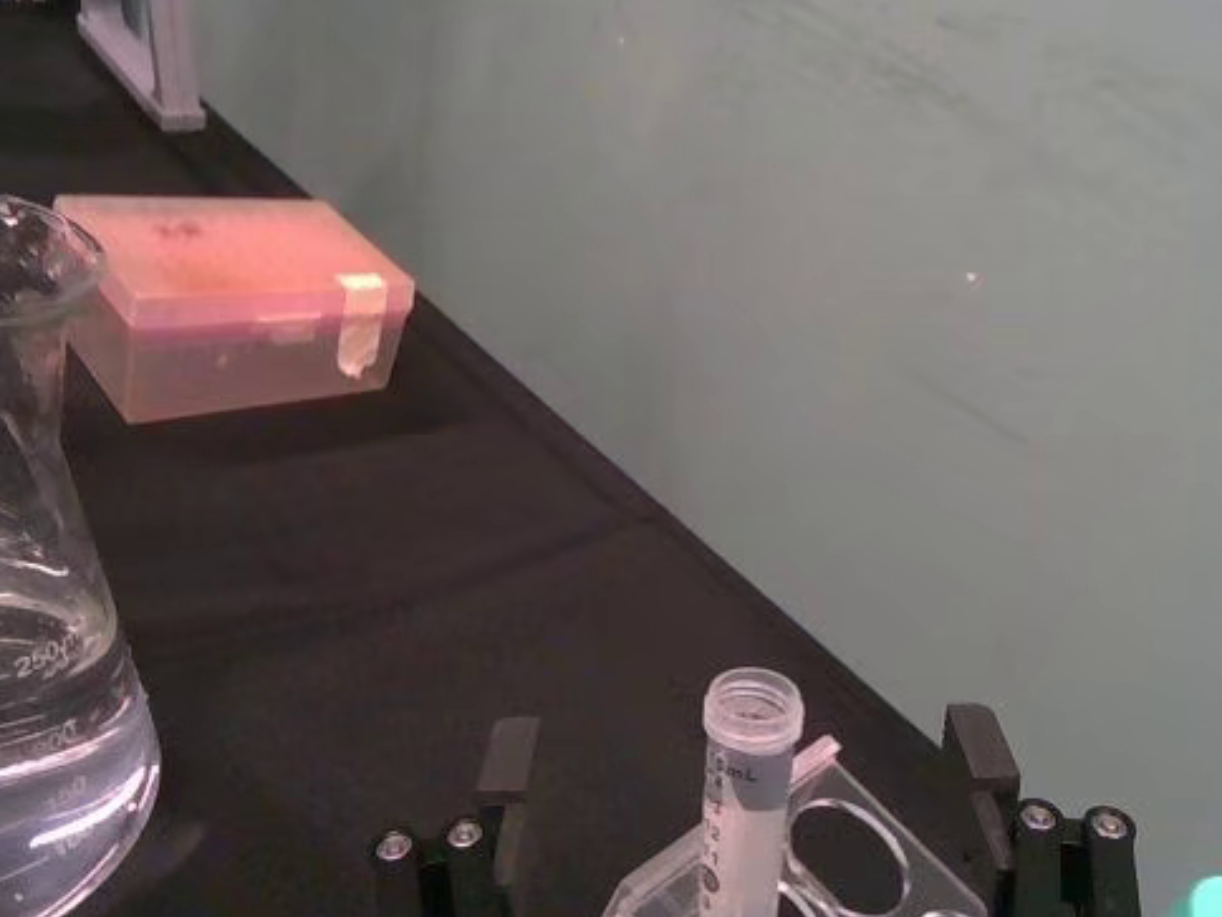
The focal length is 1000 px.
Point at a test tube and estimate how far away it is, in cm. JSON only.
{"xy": [751, 703], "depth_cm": 18.8}
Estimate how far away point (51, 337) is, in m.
0.168
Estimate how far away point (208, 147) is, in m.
0.588
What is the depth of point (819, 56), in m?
0.750
